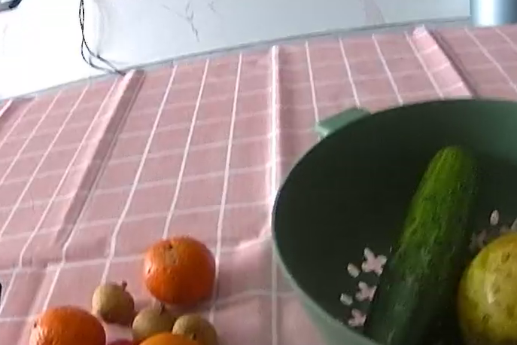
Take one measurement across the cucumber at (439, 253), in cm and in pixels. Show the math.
Physical span ≈ 3.5 cm
Edges: (397, 238), (464, 262)
Span in pixels = √((464 − 397)² + (262 − 238)²) = 71 px
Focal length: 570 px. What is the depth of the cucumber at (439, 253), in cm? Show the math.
Distance from the camera = focal length × physical span / span in pixels = 570 × 3.5 / 71 = 28.1 cm
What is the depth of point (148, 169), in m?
0.47
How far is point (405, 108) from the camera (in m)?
0.32
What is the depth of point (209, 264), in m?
0.33
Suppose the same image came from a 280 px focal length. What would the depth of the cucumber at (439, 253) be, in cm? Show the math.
Distance from the camera = focal length × physical span / span in pixels = 280 × 3.5 / 71 = 13.8 cm
